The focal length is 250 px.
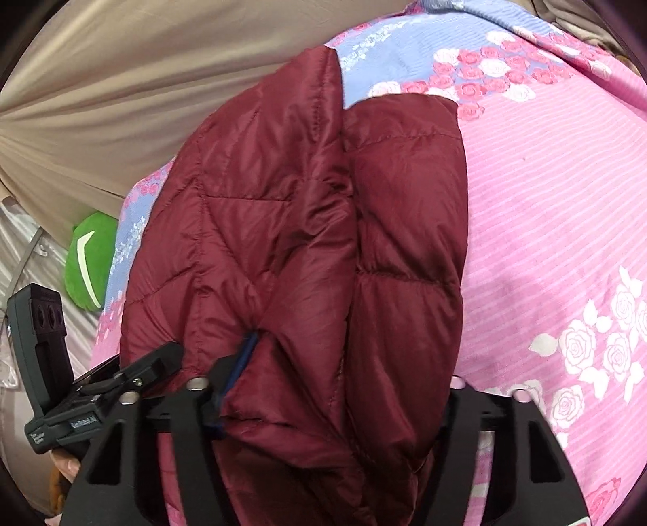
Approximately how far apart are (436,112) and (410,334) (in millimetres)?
140

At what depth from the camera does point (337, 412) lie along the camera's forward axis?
0.087m

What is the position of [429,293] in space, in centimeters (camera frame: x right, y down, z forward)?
(4.0, 0.8, 8.8)

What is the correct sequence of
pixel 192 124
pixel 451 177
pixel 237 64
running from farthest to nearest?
pixel 192 124 > pixel 237 64 > pixel 451 177

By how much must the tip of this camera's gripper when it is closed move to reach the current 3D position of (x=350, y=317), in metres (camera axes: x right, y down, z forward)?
(0.010, -0.017, -0.025)

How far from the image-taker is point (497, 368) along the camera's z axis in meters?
0.091

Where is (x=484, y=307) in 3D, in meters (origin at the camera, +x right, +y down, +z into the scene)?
(0.083, 0.019, 0.108)

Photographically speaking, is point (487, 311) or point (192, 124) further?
point (192, 124)

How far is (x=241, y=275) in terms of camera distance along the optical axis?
12.5 cm

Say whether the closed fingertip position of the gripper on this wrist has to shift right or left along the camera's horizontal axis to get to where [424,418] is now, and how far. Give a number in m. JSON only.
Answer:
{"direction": "right", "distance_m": 0.032}

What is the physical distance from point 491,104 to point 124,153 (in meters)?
0.796

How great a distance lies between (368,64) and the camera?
26.7 cm

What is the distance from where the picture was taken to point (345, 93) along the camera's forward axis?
27.3 centimetres

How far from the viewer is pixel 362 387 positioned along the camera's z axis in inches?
3.41

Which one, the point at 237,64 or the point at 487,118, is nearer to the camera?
the point at 487,118

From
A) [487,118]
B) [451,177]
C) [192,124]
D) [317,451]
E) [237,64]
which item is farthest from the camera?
[192,124]

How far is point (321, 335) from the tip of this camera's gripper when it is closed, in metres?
0.036

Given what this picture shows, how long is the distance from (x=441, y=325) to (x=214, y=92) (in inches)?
23.86

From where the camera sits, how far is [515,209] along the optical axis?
0.118 metres

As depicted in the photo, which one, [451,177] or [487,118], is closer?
[451,177]

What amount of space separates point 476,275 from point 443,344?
6.2 cm

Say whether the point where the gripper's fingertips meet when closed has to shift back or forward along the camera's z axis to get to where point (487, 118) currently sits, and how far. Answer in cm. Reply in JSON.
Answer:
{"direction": "forward", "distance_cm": 2.6}

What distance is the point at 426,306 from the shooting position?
0.086m

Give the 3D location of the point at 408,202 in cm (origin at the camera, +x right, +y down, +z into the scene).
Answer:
(3.8, -3.0, 10.4)

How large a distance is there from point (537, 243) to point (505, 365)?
0.070 metres

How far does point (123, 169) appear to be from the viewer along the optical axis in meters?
0.513
